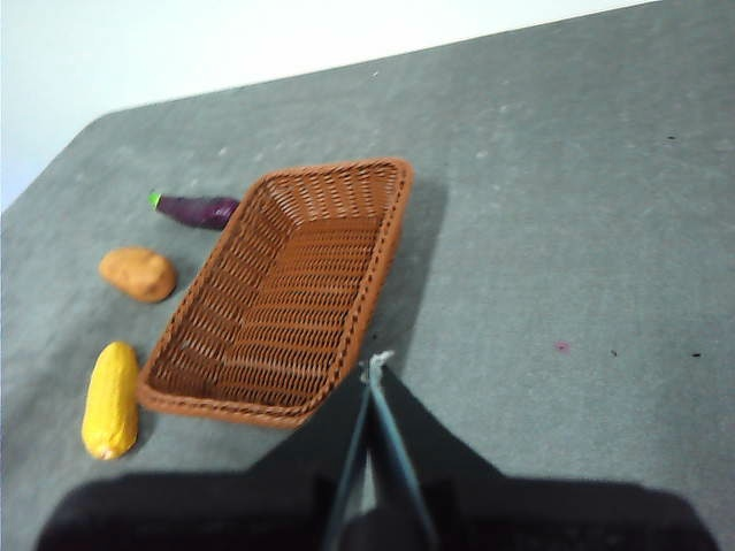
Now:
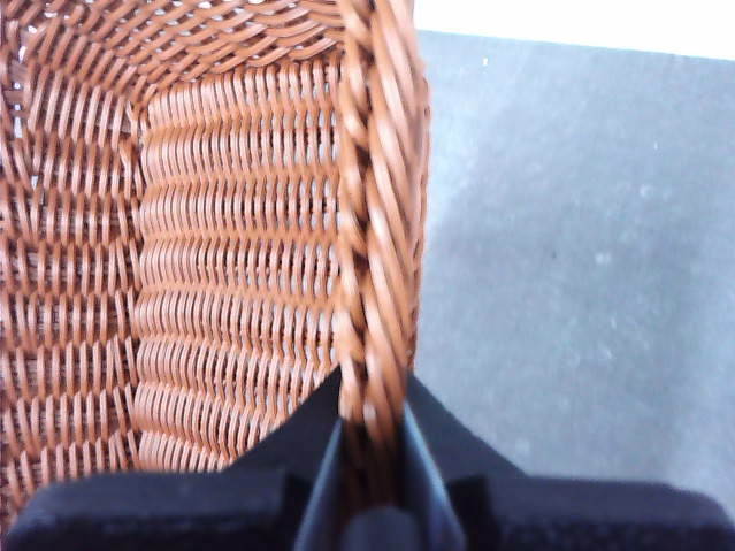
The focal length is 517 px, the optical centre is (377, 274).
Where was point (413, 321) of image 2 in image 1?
moved
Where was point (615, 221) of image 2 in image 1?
[481, 130]
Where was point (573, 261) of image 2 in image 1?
[455, 162]
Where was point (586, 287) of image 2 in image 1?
[467, 173]
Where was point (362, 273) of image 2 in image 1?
moved
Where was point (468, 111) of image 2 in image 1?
[364, 101]
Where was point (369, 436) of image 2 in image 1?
on the gripper
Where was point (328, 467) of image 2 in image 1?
on the gripper
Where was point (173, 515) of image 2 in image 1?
on the gripper
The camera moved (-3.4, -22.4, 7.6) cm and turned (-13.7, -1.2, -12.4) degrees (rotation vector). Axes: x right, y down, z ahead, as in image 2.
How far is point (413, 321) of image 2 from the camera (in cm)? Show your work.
Match in image 1: it moved, so can't triangulate
Depth ≈ 10.9 cm
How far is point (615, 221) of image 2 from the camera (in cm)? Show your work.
Match in image 1: (481, 130)
Lens distortion: small
Corrected for the turn = (481, 130) rotated by (13.7, 1.2, 12.4) degrees = (549, 15)
Shift in y = 15 - 221 = -206 px
Pixels from centre = 15 - 274 = -259 px
Depth = (focal length * move down - pixels from centre * move ahead) / shift = (517 * (-22.4) - (-259) * 7.6) / (-206) = (-11580.8 - (-1968.4)) / (-206) = -9612.4 / (-206) = 46.7 cm
